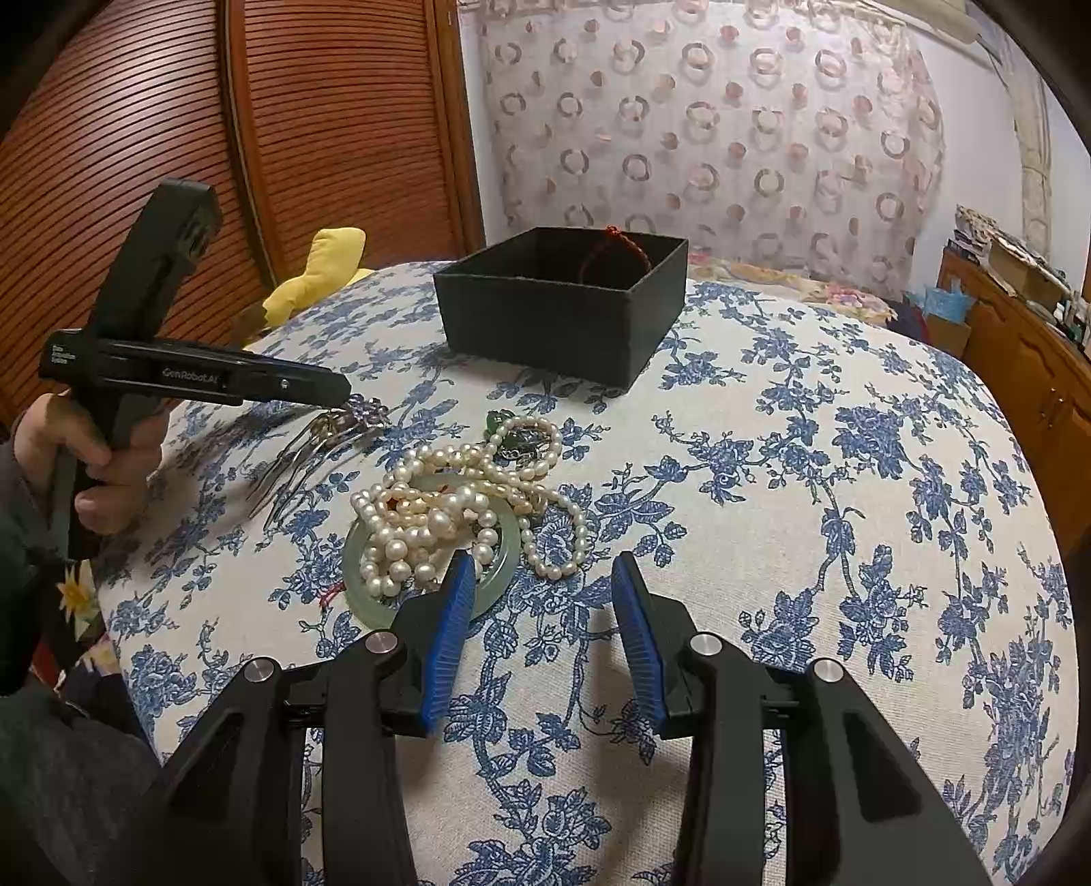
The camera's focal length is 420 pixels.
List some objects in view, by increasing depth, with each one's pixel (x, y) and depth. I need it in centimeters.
pearl necklace: [405, 523]; 14.9 cm
black box: [580, 302]; 20.0 cm
silver hair comb: [335, 431]; 21.4 cm
yellow plush toy: [334, 257]; 60.6 cm

